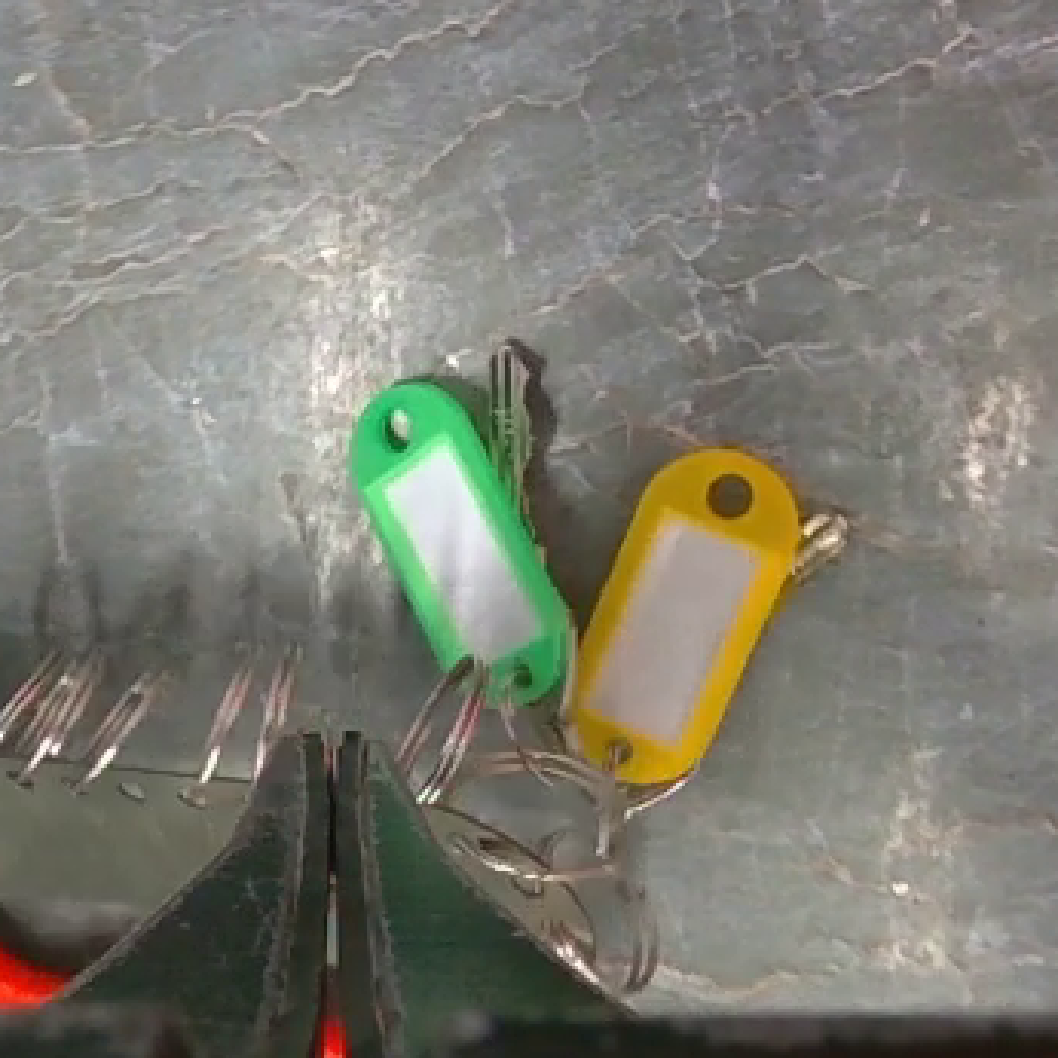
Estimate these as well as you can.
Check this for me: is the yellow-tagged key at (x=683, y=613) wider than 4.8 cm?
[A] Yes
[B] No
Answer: [B] No
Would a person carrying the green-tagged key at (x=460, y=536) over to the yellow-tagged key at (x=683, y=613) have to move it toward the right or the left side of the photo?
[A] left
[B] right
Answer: [B] right
